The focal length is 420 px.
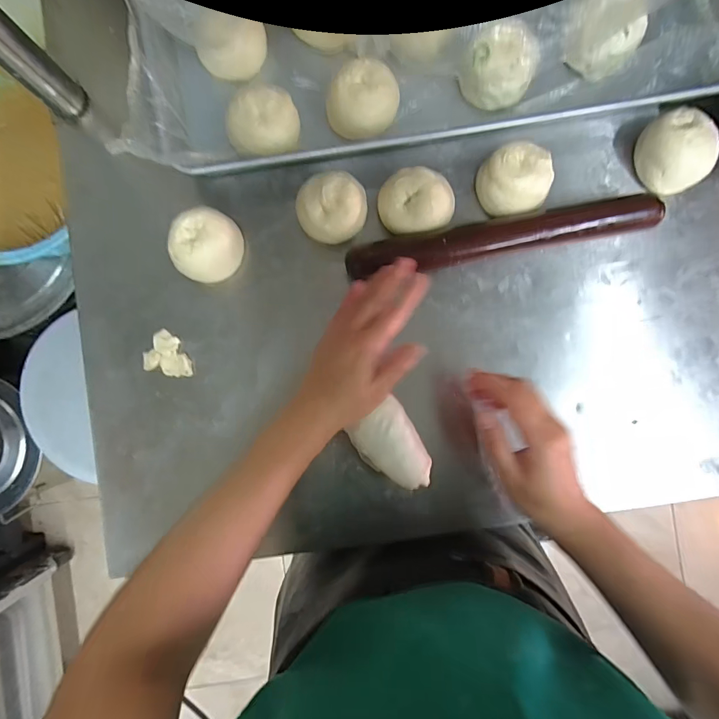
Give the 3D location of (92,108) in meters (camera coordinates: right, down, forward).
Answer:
(-0.303, -0.285, 0.478)

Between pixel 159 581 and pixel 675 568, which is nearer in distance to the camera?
pixel 159 581

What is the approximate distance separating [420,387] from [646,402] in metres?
0.246

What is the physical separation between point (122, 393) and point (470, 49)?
503 millimetres

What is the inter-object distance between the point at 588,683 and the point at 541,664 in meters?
0.025

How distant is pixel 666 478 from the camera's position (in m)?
0.458

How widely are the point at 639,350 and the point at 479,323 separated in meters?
0.179

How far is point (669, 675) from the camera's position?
1.012 ft

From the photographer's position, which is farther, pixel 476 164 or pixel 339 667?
pixel 476 164

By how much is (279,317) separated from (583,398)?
1.110ft

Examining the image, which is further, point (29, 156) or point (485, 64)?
point (29, 156)

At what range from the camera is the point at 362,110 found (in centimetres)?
42.5

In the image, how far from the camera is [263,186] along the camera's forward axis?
1.486 ft

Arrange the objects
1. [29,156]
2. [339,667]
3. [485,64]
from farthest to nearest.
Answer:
[29,156]
[485,64]
[339,667]

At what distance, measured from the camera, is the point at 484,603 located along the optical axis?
12.40 inches

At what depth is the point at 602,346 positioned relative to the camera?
464mm

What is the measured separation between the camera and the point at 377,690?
22.2 centimetres

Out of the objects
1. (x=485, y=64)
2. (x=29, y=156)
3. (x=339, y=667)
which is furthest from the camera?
(x=29, y=156)

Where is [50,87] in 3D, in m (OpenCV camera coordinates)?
(-0.307, -0.270, 0.418)

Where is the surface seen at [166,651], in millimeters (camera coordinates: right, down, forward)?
(-117, 177, 256)

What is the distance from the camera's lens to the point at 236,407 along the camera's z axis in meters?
0.457

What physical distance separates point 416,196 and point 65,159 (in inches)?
15.48

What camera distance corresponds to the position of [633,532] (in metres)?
1.236
